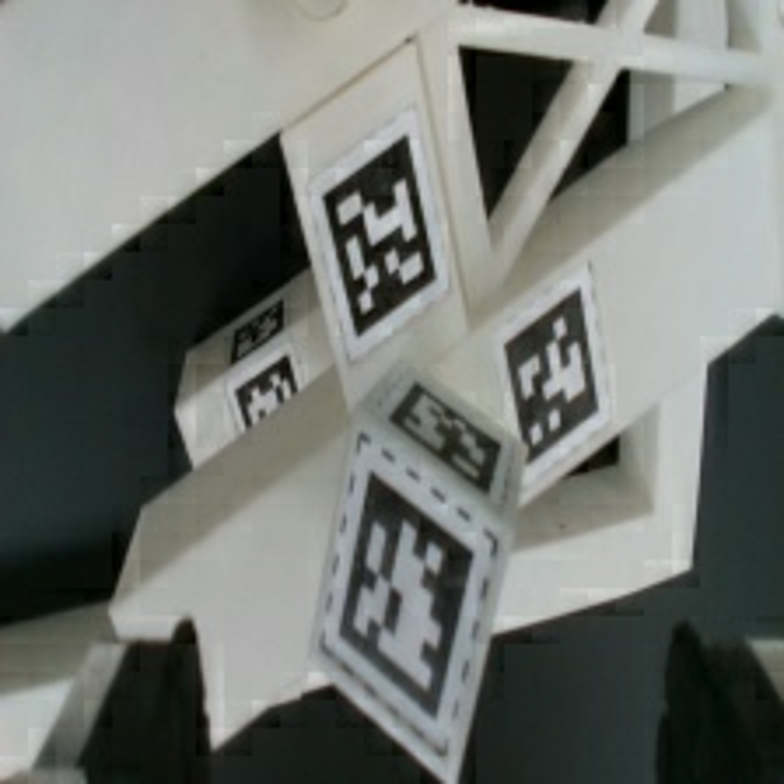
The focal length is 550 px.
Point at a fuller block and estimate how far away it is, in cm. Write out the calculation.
Pixel: (418, 558)
Edge pixels: (332, 560), (494, 589)
Apparent size = √((494 − 332)² + (589 − 560)²) = 165 px
Physical size ≈ 3.0 cm
Distance from the camera = focal length × physical size ÷ apparent size = 550 × 3.0 ÷ 165 = 10.0 cm
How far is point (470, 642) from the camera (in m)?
0.098
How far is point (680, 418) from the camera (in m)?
0.228
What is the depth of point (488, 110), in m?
0.221
